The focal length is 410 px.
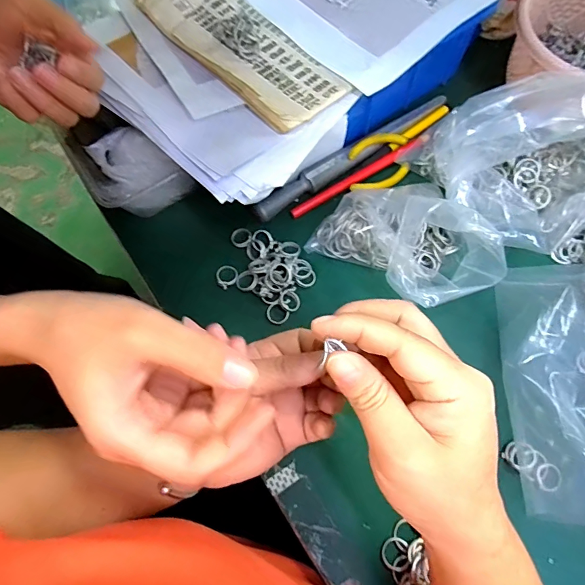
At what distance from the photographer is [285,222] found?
1.296 feet

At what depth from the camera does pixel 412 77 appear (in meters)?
0.402

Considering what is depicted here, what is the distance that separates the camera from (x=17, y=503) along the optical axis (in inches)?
9.43

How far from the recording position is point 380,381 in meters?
0.193

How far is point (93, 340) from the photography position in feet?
0.597

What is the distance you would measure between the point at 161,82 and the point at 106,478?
0.301 metres

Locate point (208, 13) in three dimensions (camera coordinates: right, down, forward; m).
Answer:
(-0.073, -0.244, 0.359)

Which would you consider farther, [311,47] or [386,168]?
[386,168]

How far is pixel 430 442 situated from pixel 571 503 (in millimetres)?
216

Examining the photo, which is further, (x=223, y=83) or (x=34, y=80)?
(x=223, y=83)

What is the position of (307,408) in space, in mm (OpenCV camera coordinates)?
(10, 77, 271)

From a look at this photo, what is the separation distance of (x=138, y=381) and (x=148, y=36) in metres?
0.316

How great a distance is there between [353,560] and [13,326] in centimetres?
27.6

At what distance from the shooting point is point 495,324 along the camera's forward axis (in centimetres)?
35.9

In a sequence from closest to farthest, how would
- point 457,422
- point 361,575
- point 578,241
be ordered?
point 457,422
point 361,575
point 578,241

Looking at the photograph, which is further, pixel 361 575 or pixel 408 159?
pixel 408 159

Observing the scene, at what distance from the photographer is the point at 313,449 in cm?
32.9

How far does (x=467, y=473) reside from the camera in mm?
175

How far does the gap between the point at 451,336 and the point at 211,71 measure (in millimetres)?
307

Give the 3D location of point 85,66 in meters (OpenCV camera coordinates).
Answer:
(-0.134, -0.147, 0.267)

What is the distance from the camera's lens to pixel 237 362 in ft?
0.598

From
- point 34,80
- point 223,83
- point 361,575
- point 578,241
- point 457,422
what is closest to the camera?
point 457,422

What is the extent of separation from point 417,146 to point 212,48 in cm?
20.9
